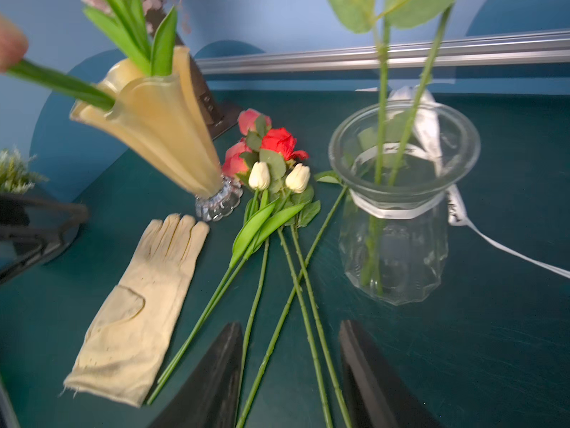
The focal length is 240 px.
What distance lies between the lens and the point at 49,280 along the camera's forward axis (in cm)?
46.9

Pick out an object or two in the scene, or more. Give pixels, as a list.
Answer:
- glass vase (408, 158)

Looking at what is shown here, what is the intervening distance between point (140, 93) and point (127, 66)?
4.2 cm

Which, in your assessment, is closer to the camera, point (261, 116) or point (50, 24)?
point (261, 116)

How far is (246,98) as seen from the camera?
0.69 metres

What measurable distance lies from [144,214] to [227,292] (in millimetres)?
288

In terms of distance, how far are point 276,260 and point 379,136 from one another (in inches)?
8.69

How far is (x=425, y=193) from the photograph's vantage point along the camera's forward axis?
0.15 metres

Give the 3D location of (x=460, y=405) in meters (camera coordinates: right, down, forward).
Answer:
(0.156, 0.158, 0.220)

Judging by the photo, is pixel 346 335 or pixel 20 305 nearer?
pixel 346 335

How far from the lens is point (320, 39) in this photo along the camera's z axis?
50.4 cm

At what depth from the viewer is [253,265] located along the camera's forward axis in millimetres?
362

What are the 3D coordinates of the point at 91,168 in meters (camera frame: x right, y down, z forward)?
(-0.537, -0.118, 0.659)

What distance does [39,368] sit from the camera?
36.2 cm

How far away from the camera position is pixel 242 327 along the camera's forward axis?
12.35 inches

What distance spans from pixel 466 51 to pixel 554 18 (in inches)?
4.06

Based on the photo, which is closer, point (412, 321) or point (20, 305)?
point (412, 321)

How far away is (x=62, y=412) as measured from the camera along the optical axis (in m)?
0.31
